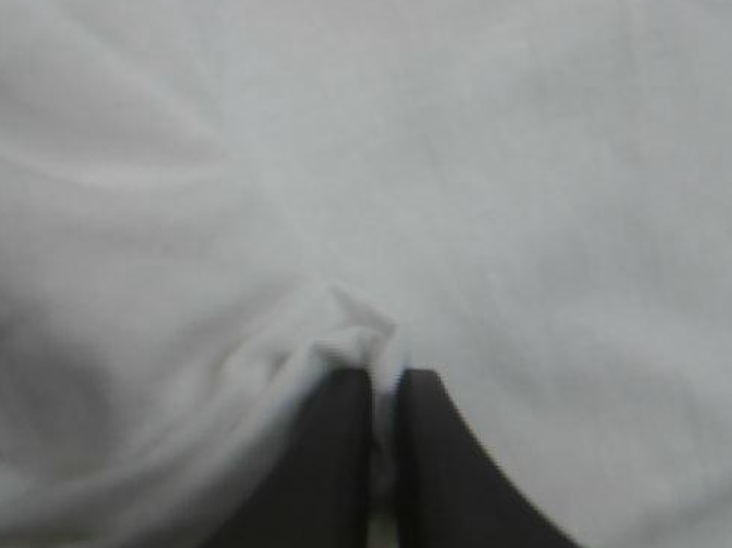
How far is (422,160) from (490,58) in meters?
0.021

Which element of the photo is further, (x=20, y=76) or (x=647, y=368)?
(x=647, y=368)

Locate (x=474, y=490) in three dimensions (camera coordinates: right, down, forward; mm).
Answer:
(12, 24, 83)

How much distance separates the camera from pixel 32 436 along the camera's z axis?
0.111 m

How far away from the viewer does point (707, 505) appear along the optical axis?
0.485 ft

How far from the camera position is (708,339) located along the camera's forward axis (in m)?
0.142

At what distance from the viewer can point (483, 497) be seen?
0.081m

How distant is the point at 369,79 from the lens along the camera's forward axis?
12.4 cm

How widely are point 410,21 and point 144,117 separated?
0.154 ft

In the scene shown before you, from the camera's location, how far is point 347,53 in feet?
0.400

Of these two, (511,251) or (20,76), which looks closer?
(20,76)

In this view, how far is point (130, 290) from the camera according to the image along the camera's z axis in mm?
109

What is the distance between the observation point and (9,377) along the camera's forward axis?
109mm

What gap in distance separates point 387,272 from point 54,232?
0.052 meters

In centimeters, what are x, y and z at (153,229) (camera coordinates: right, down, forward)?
(-3.1, -0.7, 11.0)

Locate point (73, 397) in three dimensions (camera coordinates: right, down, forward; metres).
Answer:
(-0.042, 0.018, 0.110)

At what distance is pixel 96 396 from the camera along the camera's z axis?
0.359ft

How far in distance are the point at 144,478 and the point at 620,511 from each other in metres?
0.087

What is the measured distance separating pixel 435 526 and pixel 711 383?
89 millimetres

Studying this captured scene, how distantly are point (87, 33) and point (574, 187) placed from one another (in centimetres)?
8.5
